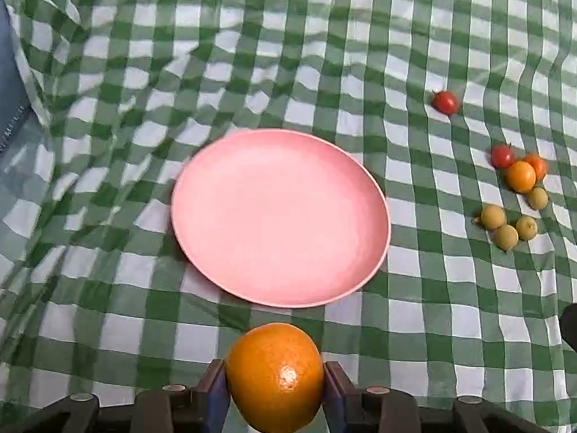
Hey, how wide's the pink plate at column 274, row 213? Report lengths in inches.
Maybe 7.8 in.
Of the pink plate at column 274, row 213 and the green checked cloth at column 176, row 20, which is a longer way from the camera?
The green checked cloth.
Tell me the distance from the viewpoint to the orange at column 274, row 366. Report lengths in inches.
5.1 in from the camera.
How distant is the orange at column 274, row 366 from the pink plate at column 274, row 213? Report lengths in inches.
Roughly 10.9 in in a straight line.
